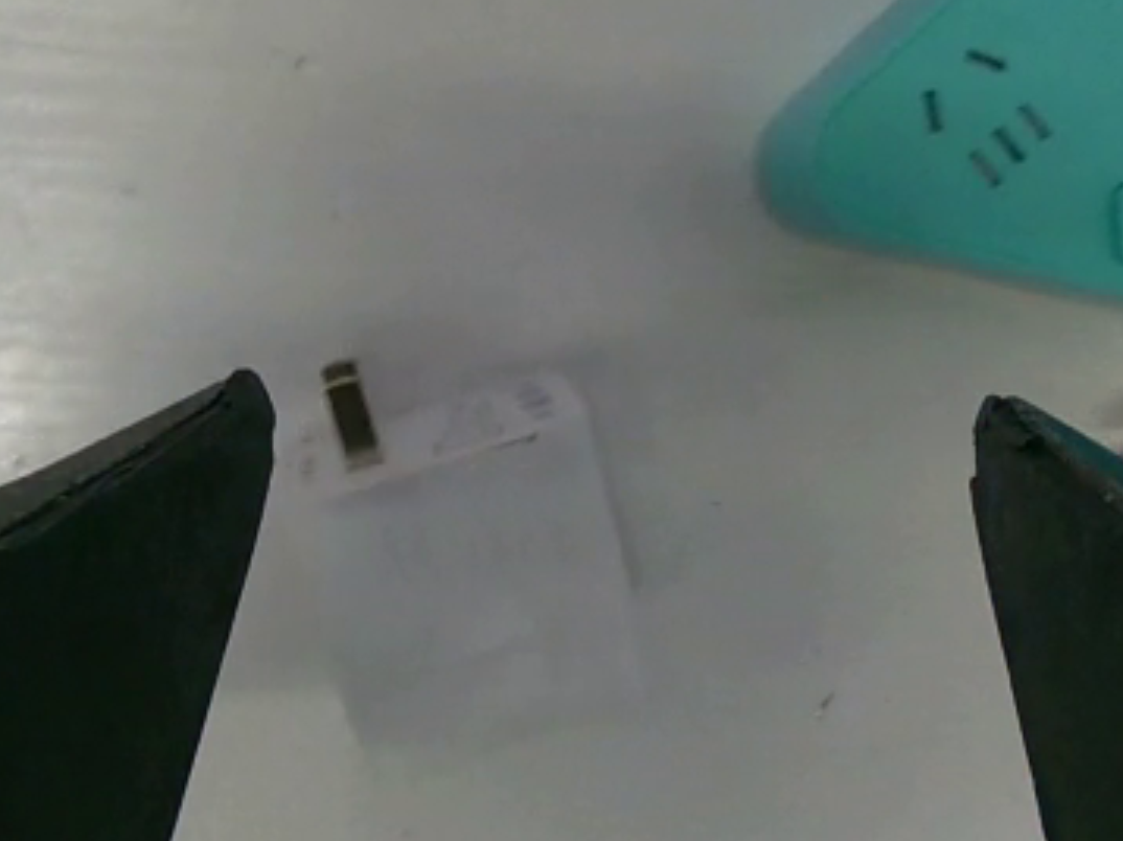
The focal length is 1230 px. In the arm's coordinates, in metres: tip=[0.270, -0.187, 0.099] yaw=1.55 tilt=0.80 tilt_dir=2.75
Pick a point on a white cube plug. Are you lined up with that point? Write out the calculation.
White cube plug: pixel (465, 547)
Spot straight below the gripper: (475, 297)
Error right in the image ≈ -0.008 m
Error up in the image ≈ -0.038 m
Image right, in the arm's axes = (cos(yaw), sin(yaw)) = (cos(1.55), sin(1.55)) = (0.021, 1.000)
Image up, in the arm's axes = (-sin(yaw), cos(yaw)) = (-1.000, 0.021)
Move = error right × image right + error up × image up = -0.008 × (0.021, 1.000) + (-0.038) × (-1.000, 0.021) = (0.038, -0.009) m
New position = tip + move = (0.270, -0.187) + (0.038, -0.009) = (0.308, -0.196) m
Distance to move = √(0.038² + (-0.009)²) = 0.039 m
Lined up (within 0.02 m)? 0.039 ≥ 0.02, so no
